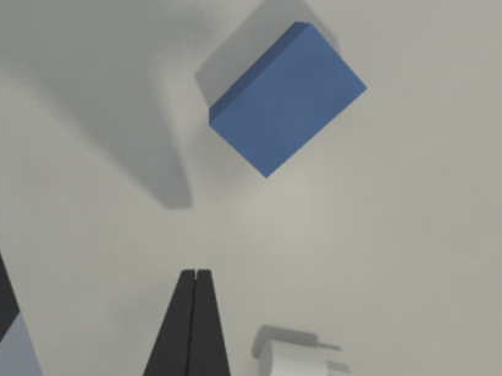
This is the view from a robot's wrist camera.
### If the end effector travels 0.05 m straight along where it's pointed, does it stop short of the point at column 116, row 156?
(1) No
(2) Yes
1

### In the camera on the hand, the plug at column 297, row 369 is how much up or down from the gripper center line?
(1) up: 0.078 m
(2) down: 0.078 m
2

### For the block at column 285, row 98, give the up-or-down offset from the gripper's boresight in the wrist image.
(1) down: 0.078 m
(2) up: 0.078 m
2

